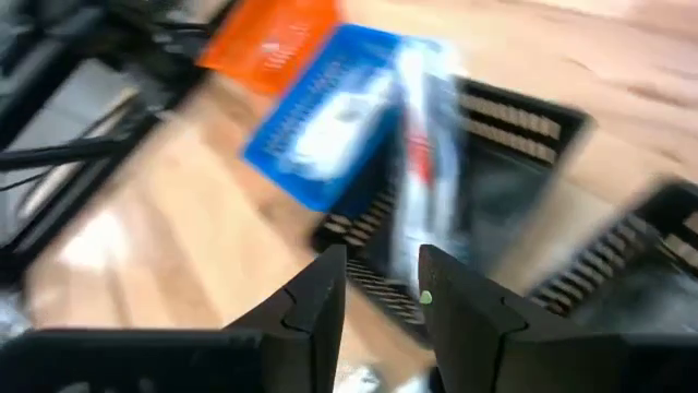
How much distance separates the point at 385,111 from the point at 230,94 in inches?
11.57

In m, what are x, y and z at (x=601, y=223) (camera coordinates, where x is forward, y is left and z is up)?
(0.217, -0.156, -0.016)

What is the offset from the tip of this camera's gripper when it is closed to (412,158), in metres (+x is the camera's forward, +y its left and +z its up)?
(0.117, -0.030, 0.043)

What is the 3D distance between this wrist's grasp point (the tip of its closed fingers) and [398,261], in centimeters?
13.7

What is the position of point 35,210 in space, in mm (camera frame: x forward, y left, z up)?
(539, 481, -19)

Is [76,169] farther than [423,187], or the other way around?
[76,169]

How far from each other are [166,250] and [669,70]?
46.7 cm

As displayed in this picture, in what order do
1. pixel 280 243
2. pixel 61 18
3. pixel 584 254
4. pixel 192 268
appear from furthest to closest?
1. pixel 61 18
2. pixel 192 268
3. pixel 280 243
4. pixel 584 254

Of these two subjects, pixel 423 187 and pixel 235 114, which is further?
pixel 235 114

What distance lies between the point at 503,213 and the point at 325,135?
0.14 m

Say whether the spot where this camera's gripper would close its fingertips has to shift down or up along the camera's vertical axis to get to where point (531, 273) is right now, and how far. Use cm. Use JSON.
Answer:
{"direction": "down", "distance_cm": 2.9}

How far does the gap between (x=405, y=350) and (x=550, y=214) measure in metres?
0.13

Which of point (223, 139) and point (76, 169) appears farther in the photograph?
point (76, 169)

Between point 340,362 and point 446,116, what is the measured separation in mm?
185

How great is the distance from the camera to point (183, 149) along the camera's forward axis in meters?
0.46

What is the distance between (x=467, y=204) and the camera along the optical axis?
257mm

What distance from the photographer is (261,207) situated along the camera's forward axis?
352 millimetres

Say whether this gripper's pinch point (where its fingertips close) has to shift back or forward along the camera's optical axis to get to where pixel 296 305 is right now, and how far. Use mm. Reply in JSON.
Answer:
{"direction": "back", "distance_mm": 43}

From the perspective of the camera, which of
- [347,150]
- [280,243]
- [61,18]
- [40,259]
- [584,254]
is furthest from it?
[40,259]

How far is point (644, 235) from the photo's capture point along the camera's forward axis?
179 millimetres

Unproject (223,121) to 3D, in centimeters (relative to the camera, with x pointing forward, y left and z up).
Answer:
(44.5, 15.8, 9.6)

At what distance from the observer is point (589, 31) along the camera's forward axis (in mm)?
275

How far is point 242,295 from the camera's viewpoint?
31.6 centimetres

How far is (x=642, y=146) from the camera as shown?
22.4 cm

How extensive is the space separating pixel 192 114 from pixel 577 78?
44.7 cm

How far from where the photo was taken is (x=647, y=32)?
0.25 m

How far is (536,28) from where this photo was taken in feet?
0.98
